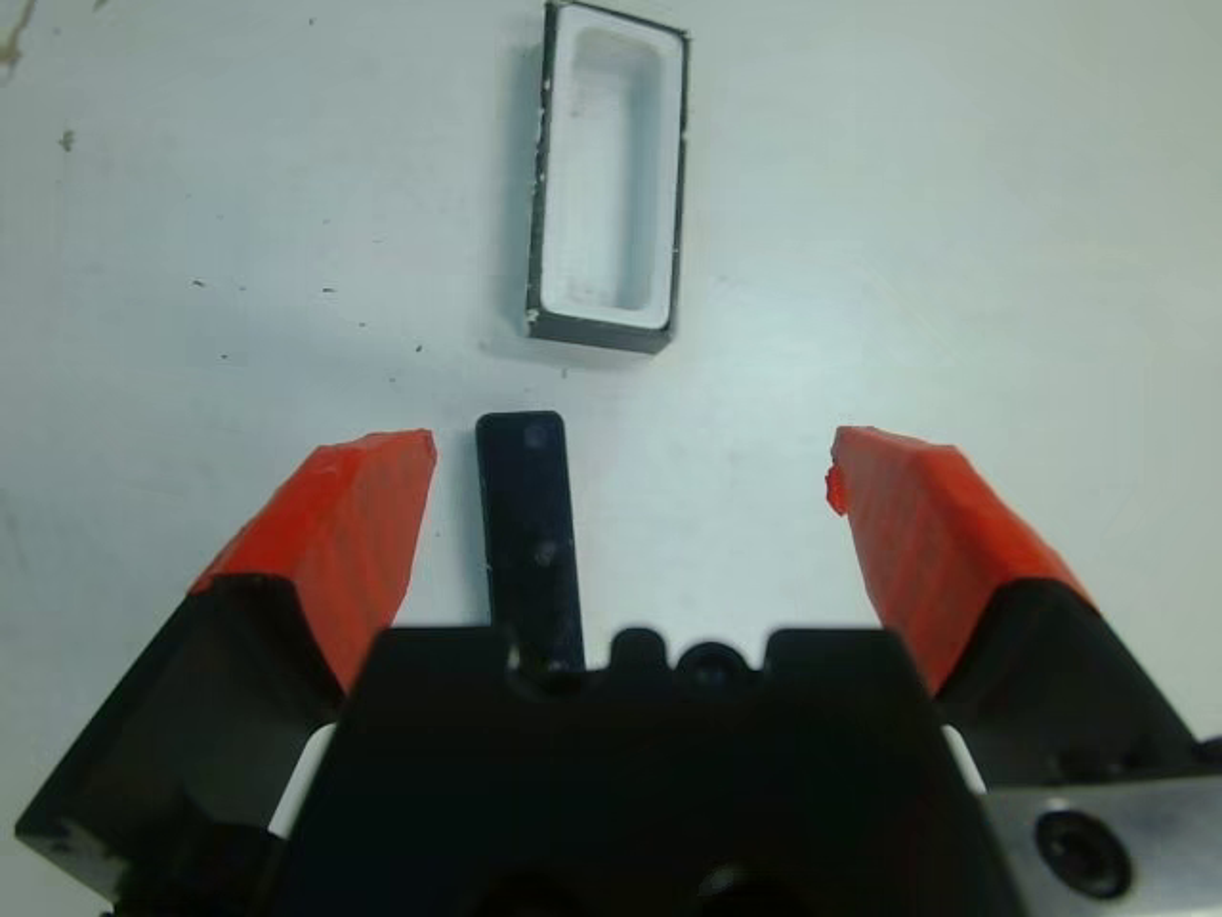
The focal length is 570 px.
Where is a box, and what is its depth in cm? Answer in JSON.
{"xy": [606, 176], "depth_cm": 19.7}
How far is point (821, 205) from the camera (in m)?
0.221
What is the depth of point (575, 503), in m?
0.197
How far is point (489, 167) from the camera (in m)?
0.191
